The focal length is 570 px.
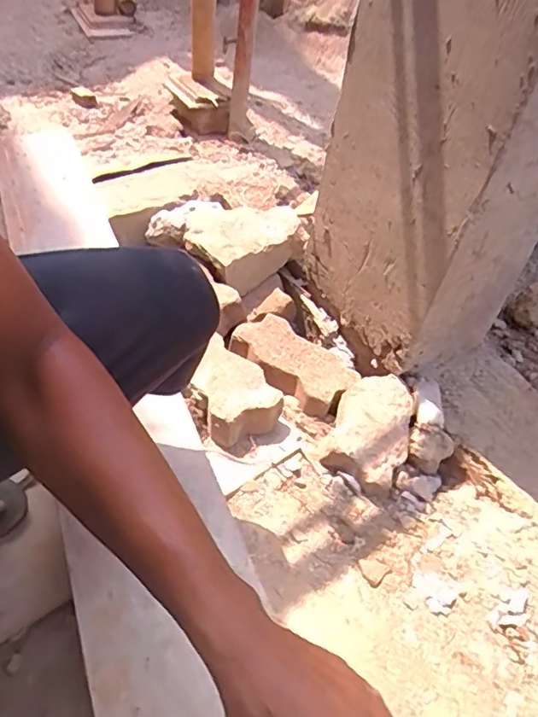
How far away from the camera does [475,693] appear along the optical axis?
0.605 m

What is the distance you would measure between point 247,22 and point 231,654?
1.208 meters

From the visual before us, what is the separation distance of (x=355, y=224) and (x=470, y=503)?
43.7 cm

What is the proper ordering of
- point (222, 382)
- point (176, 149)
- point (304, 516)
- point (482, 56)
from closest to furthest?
point (482, 56) < point (304, 516) < point (222, 382) < point (176, 149)

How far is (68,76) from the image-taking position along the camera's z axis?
151.1cm

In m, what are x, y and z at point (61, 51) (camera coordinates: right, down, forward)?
(-0.578, -0.854, 1.577)

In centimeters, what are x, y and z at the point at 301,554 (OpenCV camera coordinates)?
(4.0, 23.8, 68.9)

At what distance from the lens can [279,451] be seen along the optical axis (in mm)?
818

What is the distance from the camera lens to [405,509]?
79.0 centimetres

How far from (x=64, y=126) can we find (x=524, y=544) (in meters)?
1.256

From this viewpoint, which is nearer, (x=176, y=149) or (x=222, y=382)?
(x=222, y=382)

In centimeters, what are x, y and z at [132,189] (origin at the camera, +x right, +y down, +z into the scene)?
(-27.5, -34.2, 114.6)

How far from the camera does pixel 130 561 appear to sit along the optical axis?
361 mm

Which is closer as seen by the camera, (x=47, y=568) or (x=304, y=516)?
(x=47, y=568)

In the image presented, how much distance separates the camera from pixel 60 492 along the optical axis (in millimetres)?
373

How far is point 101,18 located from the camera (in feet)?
5.499

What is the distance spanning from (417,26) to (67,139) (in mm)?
879

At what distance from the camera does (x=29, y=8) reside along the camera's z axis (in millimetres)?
1696

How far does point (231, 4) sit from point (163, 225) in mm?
525

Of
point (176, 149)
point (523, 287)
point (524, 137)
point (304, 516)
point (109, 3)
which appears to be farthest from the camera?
point (109, 3)

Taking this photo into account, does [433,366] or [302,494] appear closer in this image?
[302,494]

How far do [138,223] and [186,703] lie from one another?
32.35 inches

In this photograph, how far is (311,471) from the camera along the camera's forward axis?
79.8 cm
